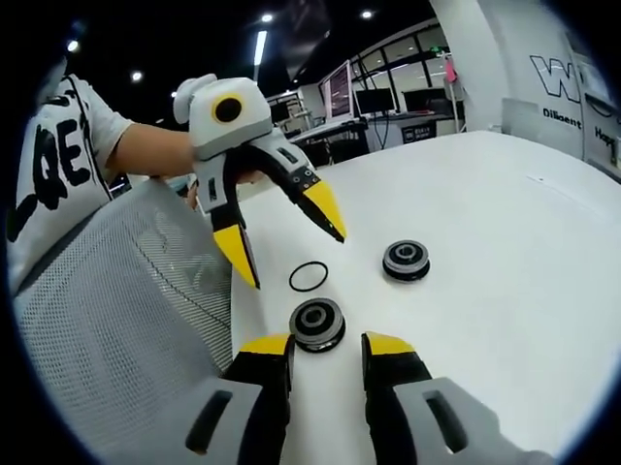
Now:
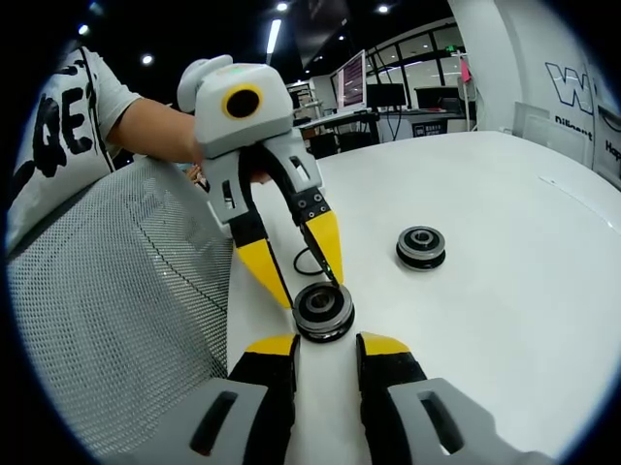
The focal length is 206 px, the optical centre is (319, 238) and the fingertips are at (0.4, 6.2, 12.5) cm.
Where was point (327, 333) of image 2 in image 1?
[322, 344]
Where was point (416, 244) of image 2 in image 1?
[401, 259]
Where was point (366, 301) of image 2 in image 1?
[356, 313]
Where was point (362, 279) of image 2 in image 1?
[352, 293]
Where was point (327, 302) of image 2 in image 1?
[320, 317]
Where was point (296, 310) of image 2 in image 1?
[292, 324]
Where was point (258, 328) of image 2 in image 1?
[256, 335]
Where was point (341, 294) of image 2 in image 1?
[331, 308]
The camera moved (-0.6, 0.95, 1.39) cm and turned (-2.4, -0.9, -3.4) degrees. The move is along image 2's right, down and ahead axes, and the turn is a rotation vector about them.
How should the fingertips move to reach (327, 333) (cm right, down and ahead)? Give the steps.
Same point in image 1: (322, 344)
Lens distortion: small
Without the rotation = (322, 344) rotated by (2.4, 0.9, 3.4) degrees = (319, 333)
Shift in x = 319 - 327 = -8 px, too small to triangulate
Depth ~ 12.1 cm
Right of the camera ~ 0.5 cm
Down from the camera ~ 6.0 cm
From the fingertips = (right, down, depth) - fingertips = (0.5, 6.0, 12.1) - (0.4, 6.2, 12.5) = (0.1, -0.2, -0.4) cm
Would closing now pinch that exact spot? yes
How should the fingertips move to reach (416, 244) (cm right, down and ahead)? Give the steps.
Same point in image 1: (401, 259)
Lens distortion: too large to triangulate
Depth ~ 15.5 cm
Right of the camera ~ 7.9 cm
Down from the camera ~ 0.5 cm
From the fingertips = (right, down, depth) - fingertips = (7.9, 0.5, 15.5) - (0.4, 6.2, 12.5) = (7.5, -5.7, 3.0) cm
Would closing now pinch that exact spot? no
